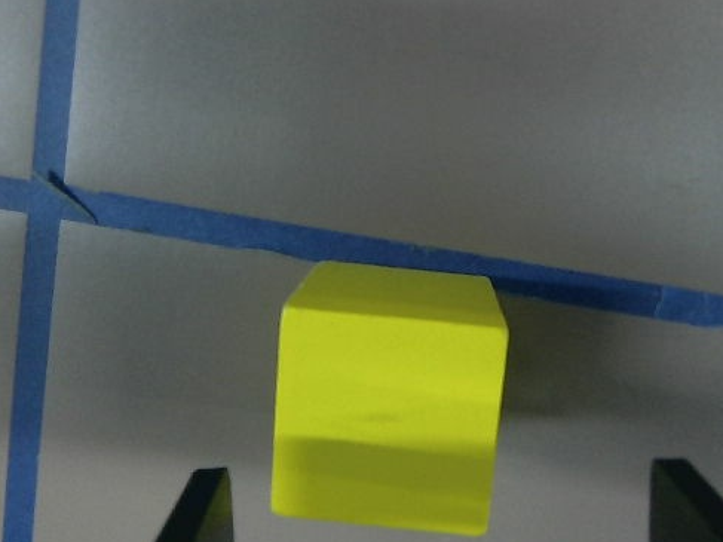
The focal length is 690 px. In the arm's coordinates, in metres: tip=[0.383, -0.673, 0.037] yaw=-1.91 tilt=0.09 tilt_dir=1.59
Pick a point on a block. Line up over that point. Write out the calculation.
Block: pixel (391, 392)
Spot straight below the gripper: (435, 479)
Error right in the picture ≈ -0.010 m
Error up in the picture ≈ 0.023 m
Picture right, in the arm's axes = (cos(yaw), sin(yaw)) = (cos(-1.91), sin(-1.91)) = (-0.333, -0.943)
Picture up, in the arm's axes = (-sin(yaw), cos(yaw)) = (0.943, -0.333)
Move = error right × picture right + error up × picture up = -0.010 × (-0.333, -0.943) + 0.023 × (0.943, -0.333) = (0.025, 0.002) m
Goal = tip + move = (0.383, -0.673) + (0.025, 0.002) = (0.408, -0.671) m
Distance to move = √(0.025² + 0.002²) = 0.025 m
Lined up to begin with (within 0.02 m)? 0.025 ≥ 0.02, so no
